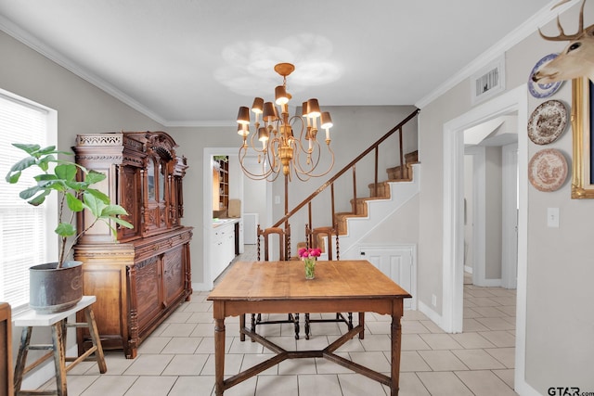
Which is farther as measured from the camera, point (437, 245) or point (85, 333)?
point (437, 245)

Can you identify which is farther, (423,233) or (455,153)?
(423,233)

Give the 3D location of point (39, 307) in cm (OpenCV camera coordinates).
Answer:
(-167, 71, 191)

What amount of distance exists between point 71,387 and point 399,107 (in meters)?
4.94

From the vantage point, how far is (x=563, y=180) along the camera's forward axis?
178 centimetres

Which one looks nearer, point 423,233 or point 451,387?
point 451,387

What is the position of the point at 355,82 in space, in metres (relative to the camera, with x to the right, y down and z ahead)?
(0.61, -1.21, 3.07)

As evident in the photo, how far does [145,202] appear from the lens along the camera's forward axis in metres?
2.96

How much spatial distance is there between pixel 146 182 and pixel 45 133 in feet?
2.86

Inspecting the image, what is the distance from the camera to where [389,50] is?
242 centimetres

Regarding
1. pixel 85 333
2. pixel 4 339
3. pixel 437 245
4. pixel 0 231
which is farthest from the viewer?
pixel 437 245

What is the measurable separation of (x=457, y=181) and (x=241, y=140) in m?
2.97

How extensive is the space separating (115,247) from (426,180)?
336 centimetres

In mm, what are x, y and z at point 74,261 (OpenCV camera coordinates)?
(-1865, 529, 2465)

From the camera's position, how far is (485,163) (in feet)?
15.1

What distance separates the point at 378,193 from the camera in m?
4.27

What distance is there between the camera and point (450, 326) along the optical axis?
3047 millimetres

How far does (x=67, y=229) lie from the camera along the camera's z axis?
1901 mm

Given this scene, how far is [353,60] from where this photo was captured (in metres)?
2.59

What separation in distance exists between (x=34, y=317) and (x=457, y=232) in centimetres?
355

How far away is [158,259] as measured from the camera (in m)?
3.20

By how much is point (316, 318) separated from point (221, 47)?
2.96 m

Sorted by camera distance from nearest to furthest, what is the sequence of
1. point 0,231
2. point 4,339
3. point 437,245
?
point 4,339 → point 0,231 → point 437,245
